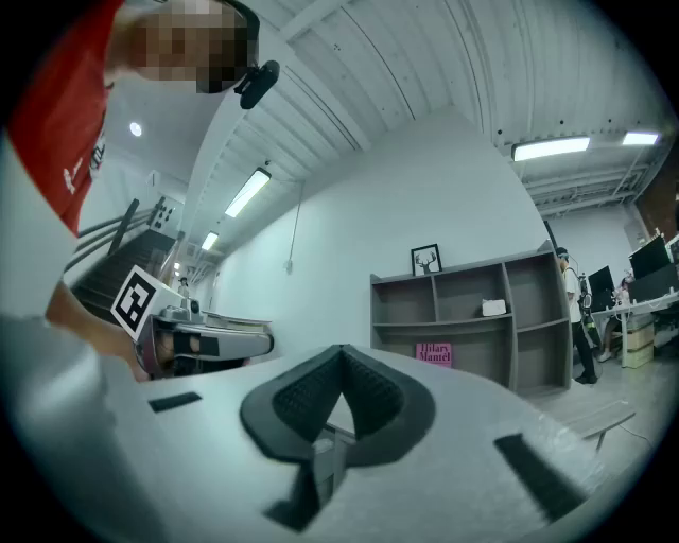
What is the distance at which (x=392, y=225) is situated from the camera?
3.414ft

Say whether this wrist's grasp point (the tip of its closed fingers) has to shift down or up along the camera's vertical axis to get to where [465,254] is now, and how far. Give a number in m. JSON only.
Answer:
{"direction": "up", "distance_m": 0.121}

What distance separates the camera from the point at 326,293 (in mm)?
1217

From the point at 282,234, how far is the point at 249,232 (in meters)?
1.443

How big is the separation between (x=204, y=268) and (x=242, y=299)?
13.870 ft

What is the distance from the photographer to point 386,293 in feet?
2.976

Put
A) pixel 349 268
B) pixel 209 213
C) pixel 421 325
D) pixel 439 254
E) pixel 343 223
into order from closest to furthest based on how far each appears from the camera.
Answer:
1. pixel 421 325
2. pixel 439 254
3. pixel 349 268
4. pixel 343 223
5. pixel 209 213

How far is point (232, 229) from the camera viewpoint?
316.2 centimetres

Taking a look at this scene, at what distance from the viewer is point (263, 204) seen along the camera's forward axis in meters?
2.539

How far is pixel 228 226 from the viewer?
3028 millimetres

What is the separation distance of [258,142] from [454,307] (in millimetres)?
2465

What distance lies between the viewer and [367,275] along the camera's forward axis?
104.4 centimetres

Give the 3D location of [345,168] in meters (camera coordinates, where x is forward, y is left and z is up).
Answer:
(1.597, -0.033, 1.087)

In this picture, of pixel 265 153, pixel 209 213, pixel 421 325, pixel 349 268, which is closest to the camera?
pixel 421 325

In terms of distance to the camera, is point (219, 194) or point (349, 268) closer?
point (349, 268)

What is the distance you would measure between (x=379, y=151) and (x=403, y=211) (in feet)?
2.789

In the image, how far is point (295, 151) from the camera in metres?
1.703

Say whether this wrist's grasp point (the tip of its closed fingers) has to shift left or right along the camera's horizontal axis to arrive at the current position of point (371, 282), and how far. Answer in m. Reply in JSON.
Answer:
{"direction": "right", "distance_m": 0.165}

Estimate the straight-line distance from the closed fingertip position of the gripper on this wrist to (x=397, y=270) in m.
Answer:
0.885

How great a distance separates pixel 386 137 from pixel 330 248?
1.321 metres

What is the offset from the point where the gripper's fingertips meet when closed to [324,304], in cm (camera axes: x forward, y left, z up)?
(109.1, 13.1, -23.6)

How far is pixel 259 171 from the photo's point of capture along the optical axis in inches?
59.00

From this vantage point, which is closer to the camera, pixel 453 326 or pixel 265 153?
pixel 453 326

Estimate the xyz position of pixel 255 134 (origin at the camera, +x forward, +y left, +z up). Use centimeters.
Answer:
(141.7, 101.8, 155.6)

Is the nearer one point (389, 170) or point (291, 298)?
point (389, 170)

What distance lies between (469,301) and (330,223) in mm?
1211

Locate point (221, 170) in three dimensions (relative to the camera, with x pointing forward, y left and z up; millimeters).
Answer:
(1784, 1751, 1403)
